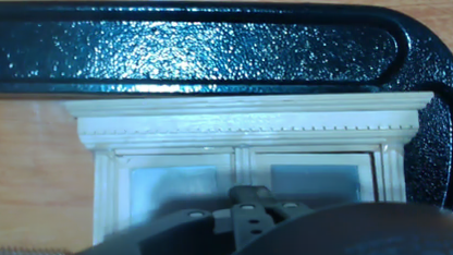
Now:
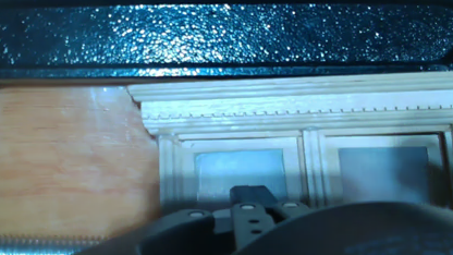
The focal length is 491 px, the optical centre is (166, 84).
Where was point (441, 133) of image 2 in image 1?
[371, 153]
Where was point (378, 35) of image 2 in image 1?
[313, 55]
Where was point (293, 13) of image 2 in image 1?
[232, 32]
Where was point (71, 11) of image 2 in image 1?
[15, 25]
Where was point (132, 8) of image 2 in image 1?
[76, 23]
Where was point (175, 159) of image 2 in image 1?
[111, 174]
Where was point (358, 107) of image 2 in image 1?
[288, 126]
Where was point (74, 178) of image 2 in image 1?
[16, 189]
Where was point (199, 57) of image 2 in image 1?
[139, 73]
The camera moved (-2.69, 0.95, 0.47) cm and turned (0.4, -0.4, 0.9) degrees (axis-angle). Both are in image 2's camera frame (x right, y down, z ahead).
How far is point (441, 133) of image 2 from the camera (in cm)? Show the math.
Match in image 1: (371, 153)
Lens distortion: small
Without the rotation = (371, 153) rotated by (-0.4, 0.4, -0.9) degrees = (376, 153)
Disparity in x = 376 - 441 = -65 px
Pixels from centre = 376 - 166 = 210 px
Depth = (focal length * move right - pixels from centre * move ahead) / disparity = (491 * (-2.69) - 210 * 0.47) / (-65) = (-1320.79 - 98.7) / (-65) = -1419.49 / (-65) = 21.8 cm
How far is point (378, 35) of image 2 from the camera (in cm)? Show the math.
Match in image 1: (313, 55)
Lens distortion: small
Without the rotation = (313, 55) rotated by (-0.4, 0.4, -0.9) degrees = (316, 56)
Disparity in x = 316 - 378 = -62 px
Pixels from centre = 316 - 166 = 150 px
Depth = (focal length * move right - pixels from centre * move ahead) / disparity = (491 * (-2.69) - 150 * 0.47) / (-62) = (-1320.79 - 70.5) / (-62) = -1391.29 / (-62) = 22.4 cm
